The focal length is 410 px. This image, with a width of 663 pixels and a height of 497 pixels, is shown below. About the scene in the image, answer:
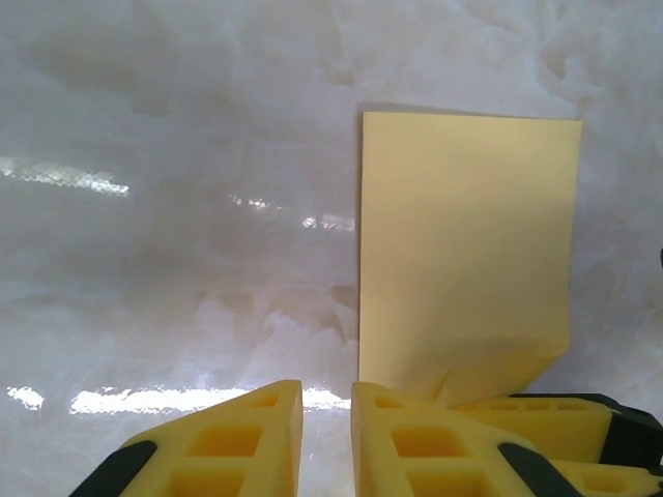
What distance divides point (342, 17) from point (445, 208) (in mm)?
71

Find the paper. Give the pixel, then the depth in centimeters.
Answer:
[466,250], 15.3 centimeters

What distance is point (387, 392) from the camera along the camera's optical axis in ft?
0.273

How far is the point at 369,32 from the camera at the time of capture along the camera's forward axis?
124 mm

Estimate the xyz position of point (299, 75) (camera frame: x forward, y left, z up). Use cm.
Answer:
(12.0, 0.7, 5.2)

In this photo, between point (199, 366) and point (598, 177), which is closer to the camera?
point (199, 366)

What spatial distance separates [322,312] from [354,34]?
0.290ft

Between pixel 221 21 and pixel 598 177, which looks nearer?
pixel 221 21

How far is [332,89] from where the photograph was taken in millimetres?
124

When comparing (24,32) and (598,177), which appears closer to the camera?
(24,32)

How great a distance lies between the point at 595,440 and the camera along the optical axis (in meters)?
0.134

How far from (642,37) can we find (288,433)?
0.653ft

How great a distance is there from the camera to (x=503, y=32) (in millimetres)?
140

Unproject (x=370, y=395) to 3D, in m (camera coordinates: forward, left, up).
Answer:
(0.082, -0.009, -0.029)

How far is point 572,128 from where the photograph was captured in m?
0.158

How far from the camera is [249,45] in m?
0.114

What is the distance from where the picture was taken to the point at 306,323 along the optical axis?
0.137 metres

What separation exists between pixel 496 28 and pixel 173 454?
15.6cm
